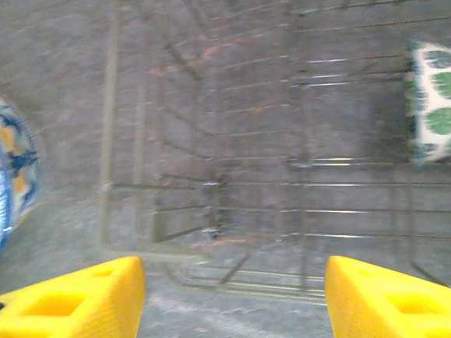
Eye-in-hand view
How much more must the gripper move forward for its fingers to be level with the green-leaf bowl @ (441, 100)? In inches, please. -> 6.3 inches
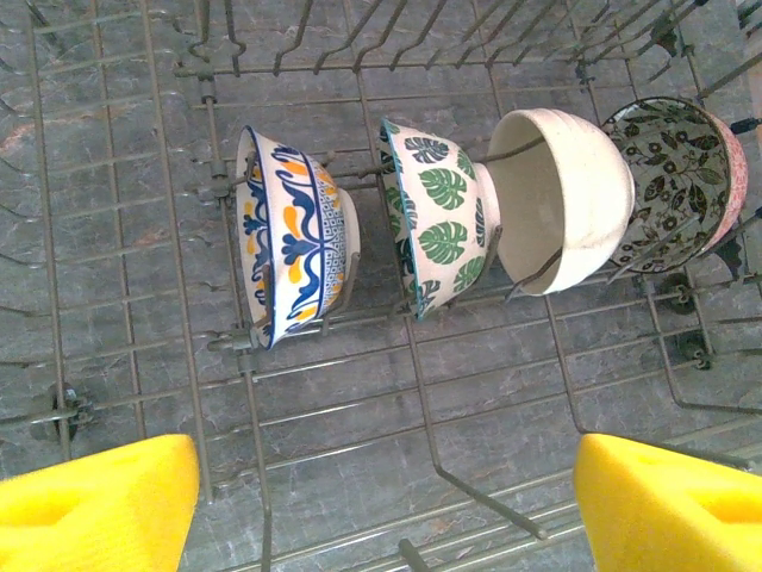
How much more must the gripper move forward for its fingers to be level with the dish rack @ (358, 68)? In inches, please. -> 13.6 inches
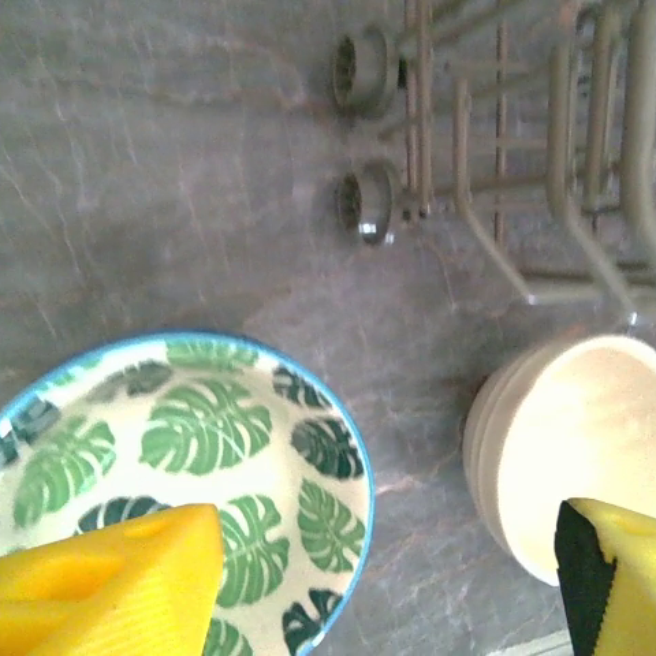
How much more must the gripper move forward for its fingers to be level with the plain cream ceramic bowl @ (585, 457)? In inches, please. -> 6.4 inches
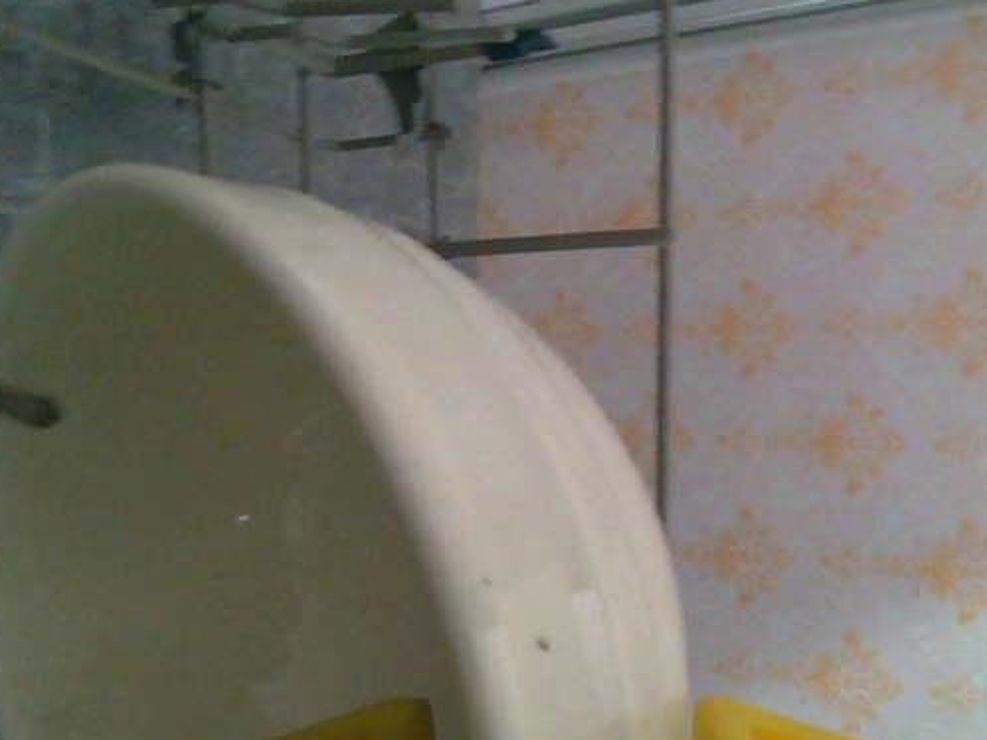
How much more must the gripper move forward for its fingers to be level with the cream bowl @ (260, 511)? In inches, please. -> 2.4 inches
